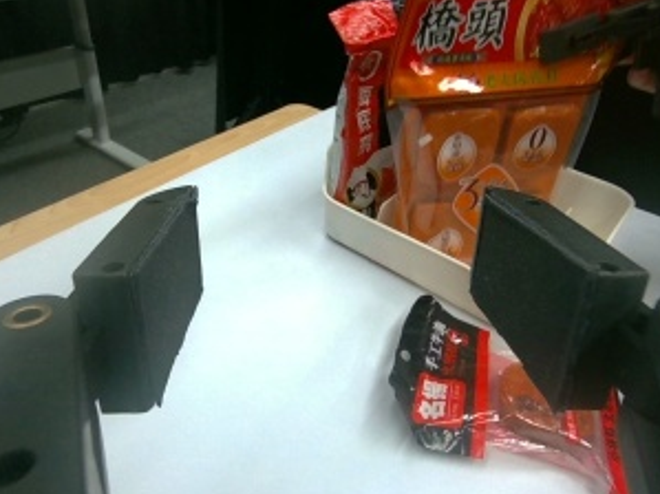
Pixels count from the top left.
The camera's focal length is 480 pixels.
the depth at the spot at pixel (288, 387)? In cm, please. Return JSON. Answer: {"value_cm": 32.9}
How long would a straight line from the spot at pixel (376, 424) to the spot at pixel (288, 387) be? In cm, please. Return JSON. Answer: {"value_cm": 6.4}
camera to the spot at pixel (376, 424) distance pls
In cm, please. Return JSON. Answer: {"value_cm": 31.4}
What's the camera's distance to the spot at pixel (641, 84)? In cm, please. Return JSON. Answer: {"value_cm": 38.6}
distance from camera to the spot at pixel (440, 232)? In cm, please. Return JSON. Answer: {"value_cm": 40.6}
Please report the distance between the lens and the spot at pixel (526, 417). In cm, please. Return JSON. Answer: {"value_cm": 30.7}
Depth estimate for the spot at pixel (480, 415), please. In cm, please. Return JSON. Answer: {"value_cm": 30.7}
